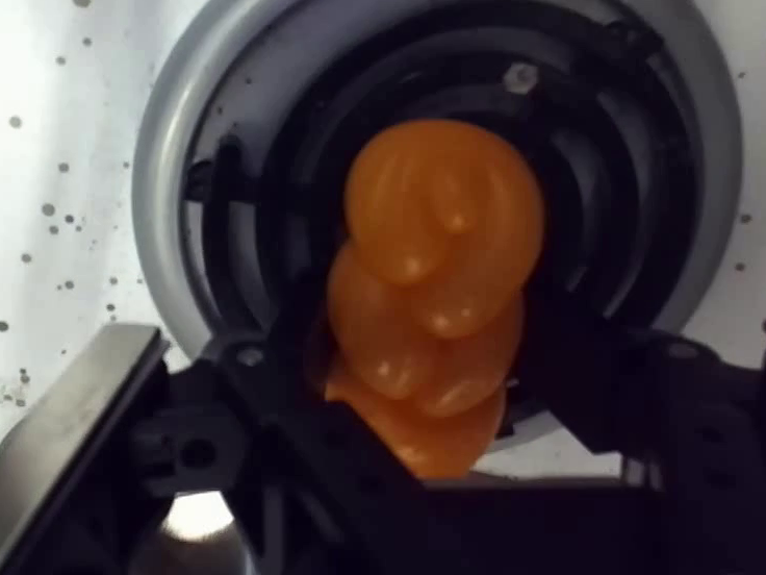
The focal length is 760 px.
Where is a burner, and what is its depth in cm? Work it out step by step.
Pixel: (449, 4)
Endpoints: (142, 131), (733, 99)
Apparent size = √((733 - 142)² + (131 - 99)²) = 592 px
Real size ≈ 12.7 cm
Distance from the camera = focal length × real size / apparent size = 760 × 12.7 / 592 = 16.3 cm
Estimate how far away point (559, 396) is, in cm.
14.7
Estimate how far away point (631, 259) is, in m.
0.171
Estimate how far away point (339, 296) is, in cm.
14.8
